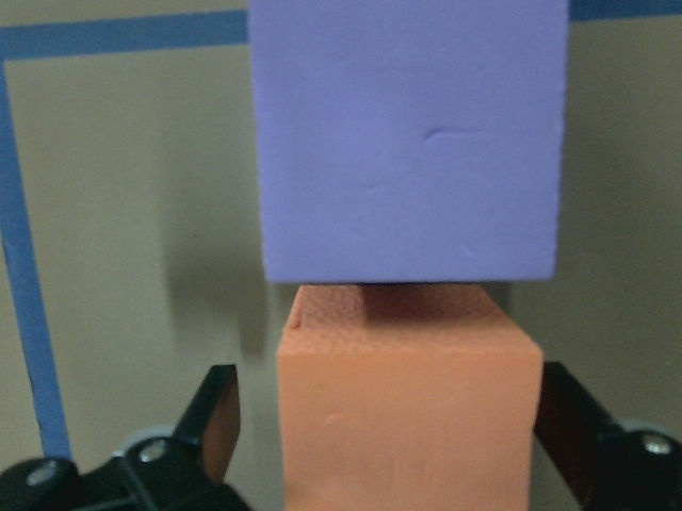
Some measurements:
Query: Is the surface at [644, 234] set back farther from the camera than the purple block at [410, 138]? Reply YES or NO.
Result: YES
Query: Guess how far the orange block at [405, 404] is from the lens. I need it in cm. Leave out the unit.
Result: 11.0
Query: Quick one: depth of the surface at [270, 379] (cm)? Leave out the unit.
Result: 17.6
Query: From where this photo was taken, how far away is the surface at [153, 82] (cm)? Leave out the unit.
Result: 15.8
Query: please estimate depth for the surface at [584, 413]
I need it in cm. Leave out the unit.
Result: 11.3
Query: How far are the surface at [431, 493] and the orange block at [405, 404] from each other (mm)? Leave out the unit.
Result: 23
